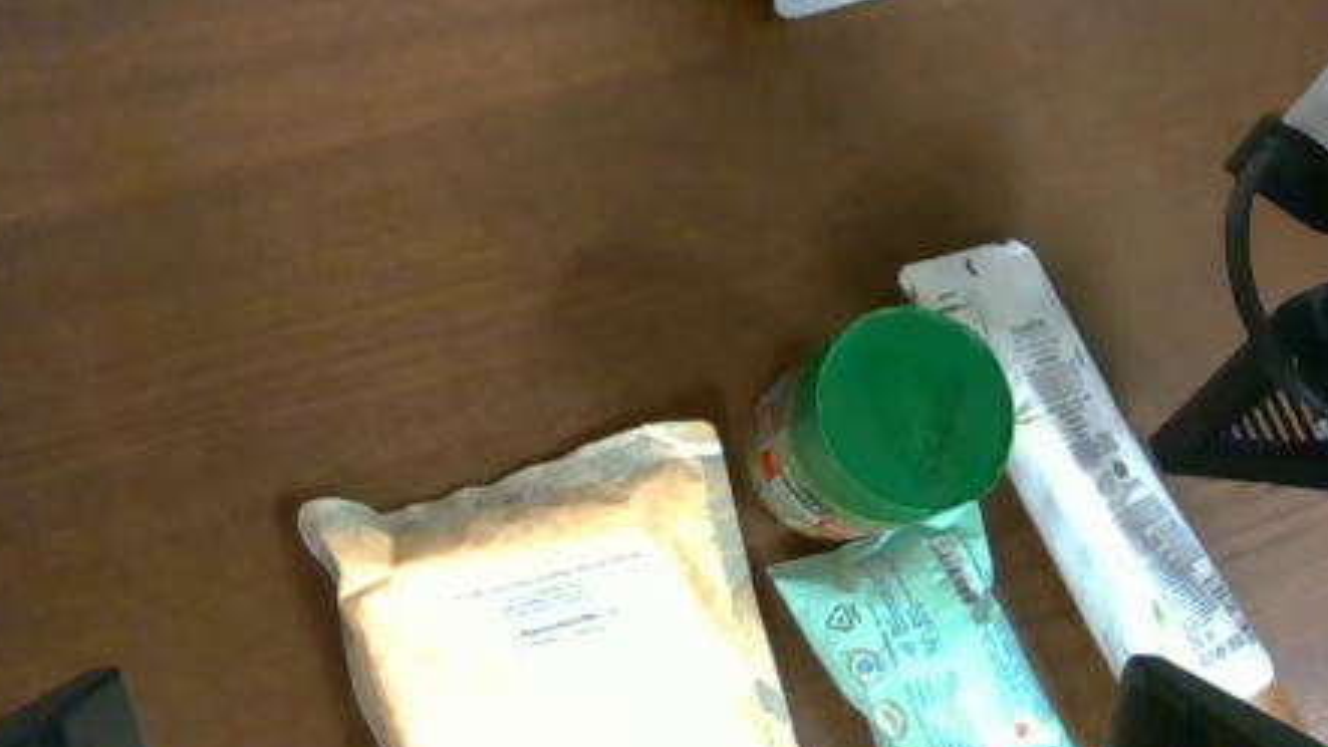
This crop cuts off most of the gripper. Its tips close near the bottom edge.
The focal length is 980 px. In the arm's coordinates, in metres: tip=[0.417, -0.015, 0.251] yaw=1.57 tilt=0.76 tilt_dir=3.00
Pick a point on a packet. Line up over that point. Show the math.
Packet: pixel (558, 646)
Spot straight below the gripper: (530, 682)
Gap right in the image: about 0.009 m
Gap up in the image: about 0.012 m
Image right, in the arm's axes = (cos(yaw), sin(yaw)) = (cos(1.57), sin(1.57)) = (0.001, 1.000)
Image up, in the arm's axes = (-sin(yaw), cos(yaw)) = (-1.000, 0.001)
Move = gap right * image right + gap up * image up = 0.009 * (0.001, 1.000) + 0.012 * (-1.000, 0.001) = (-0.012, 0.009) m
New position = tip + move = (0.417, -0.015) + (-0.012, 0.009) = (0.405, -0.006) m
Distance to move = sqrt((-0.012)^2 + 0.009^2) = 0.015 m
Already lined up (within 0.02 m)? 0.015 < 0.02, so yes
